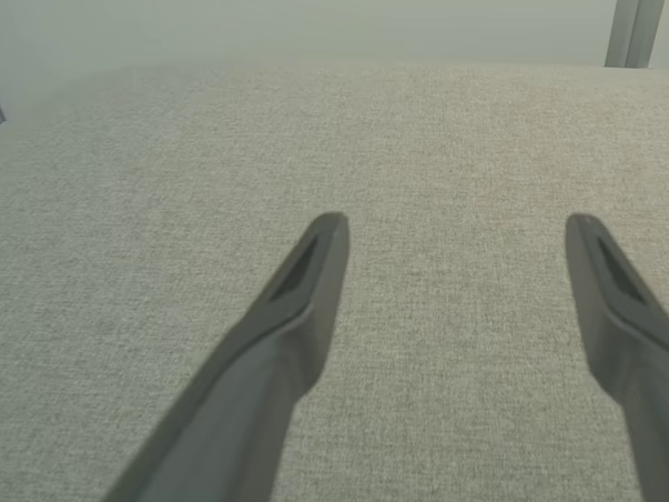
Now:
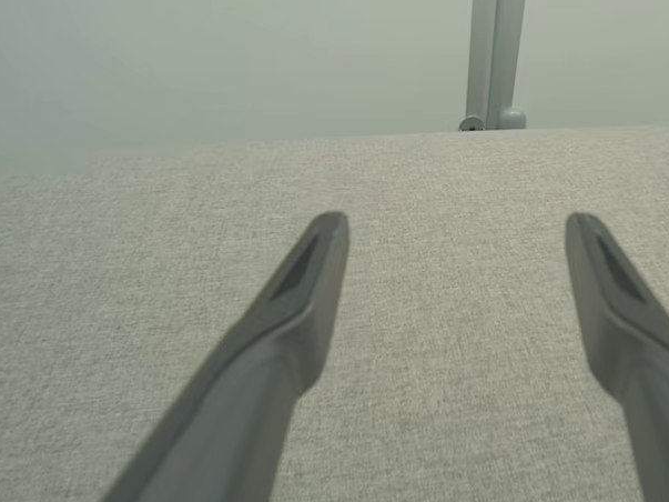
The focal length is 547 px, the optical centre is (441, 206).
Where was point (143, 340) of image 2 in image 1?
[406, 150]
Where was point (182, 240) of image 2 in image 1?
[417, 102]
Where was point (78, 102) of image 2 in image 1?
[283, 31]
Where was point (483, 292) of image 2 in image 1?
[640, 151]
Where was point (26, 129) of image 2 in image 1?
[240, 50]
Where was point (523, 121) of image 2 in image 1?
[656, 80]
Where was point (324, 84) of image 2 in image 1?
[481, 31]
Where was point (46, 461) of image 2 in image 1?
[361, 199]
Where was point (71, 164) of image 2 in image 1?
[325, 54]
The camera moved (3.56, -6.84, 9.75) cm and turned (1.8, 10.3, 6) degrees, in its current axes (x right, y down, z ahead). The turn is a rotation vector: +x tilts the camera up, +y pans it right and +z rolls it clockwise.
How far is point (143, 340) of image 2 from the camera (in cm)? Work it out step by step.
Match in image 1: (406, 150)
Lens distortion: small
Corrected for the turn = (406, 150) rotated by (-1.8, -10.3, -6) degrees = (300, 175)
Disparity in y = 175 - 340 = -165 px
Pixels from centre = 175 - 206 = -31 px
Depth = (focal length * move down - pixels from centre * move ahead) / disparity = (547 * (-6.84) - (-31) * 9.75) / (-165) = (-3741.48 - (-302.25)) / (-165) = -3439.23 / (-165) = 20.8 cm
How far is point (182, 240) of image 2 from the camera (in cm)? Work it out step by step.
Match in image 1: (417, 102)
Lens distortion: small
Corrected for the turn = (417, 102) rotated by (-1.8, -10.3, -6) degrees = (307, 126)
Disparity in x = 307 - 182 = 125 px
Pixels from centre = 307 - 441 = -134 px
Depth = (focal length * move right - pixels from centre * move ahead) / disparity = (547 * 3.56 - (-134) * 9.75) / 125 = (1947.32 - (-1306.5)) / 125 = 3253.82 / 125 = 26.0 cm
